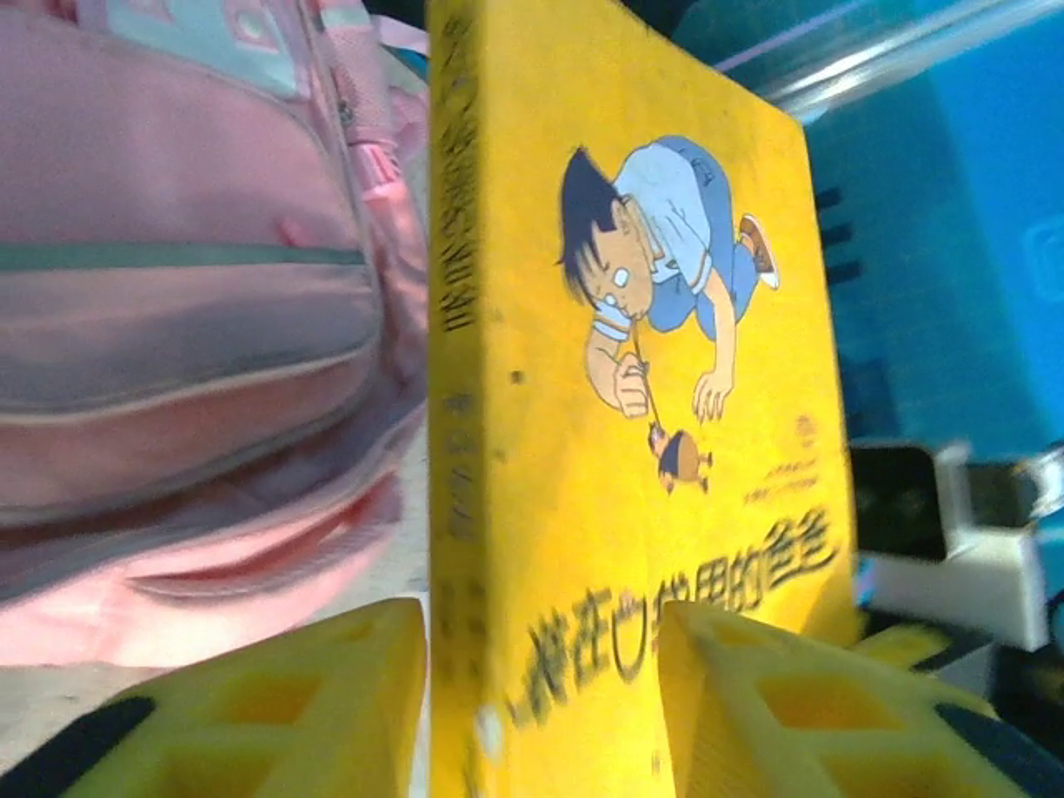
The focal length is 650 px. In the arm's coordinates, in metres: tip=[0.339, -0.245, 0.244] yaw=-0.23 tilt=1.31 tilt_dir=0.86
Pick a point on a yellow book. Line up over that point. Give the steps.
Yellow book: pixel (637, 444)
Where the gripper would land: (7, 697)
Error right in the image ≈ 0.031 m
Error up in the image ≈ 0.044 m
Image right, in the arm's axes = (cos(yaw), sin(yaw)) = (cos(-0.23), sin(-0.23)) = (0.974, -0.228)
Image up, in the arm's axes = (-sin(yaw), cos(yaw)) = (0.228, 0.974)
Move = error right * image right + error up * image up = 0.031 * (0.974, -0.228) + 0.044 * (0.228, 0.974) = (0.040, 0.036) m
Goal = tip + move = (0.339, -0.245) + (0.040, 0.036) = (0.379, -0.209) m
Length of the move = sqrt(0.040^2 + 0.036^2) = 0.054 m
Already lined up (within 0.02 m)? 0.054 >= 0.02, so no
